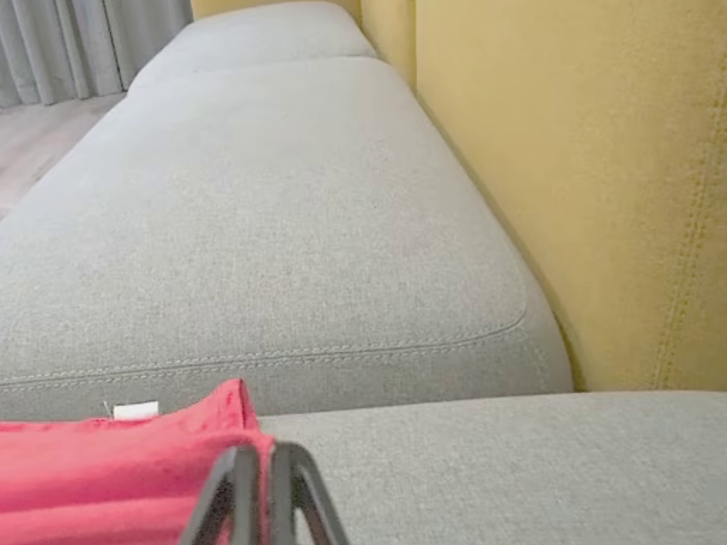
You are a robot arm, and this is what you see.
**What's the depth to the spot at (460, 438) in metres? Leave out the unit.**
0.336

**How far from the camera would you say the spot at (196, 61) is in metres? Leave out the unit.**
1.568

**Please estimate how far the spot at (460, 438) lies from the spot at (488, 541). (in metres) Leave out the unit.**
0.079

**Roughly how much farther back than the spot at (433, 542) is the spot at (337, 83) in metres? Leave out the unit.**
0.896

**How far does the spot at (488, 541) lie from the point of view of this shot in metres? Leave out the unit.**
0.260

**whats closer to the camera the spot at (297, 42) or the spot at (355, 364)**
spot at (355, 364)

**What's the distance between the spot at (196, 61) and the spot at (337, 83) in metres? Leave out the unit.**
0.546

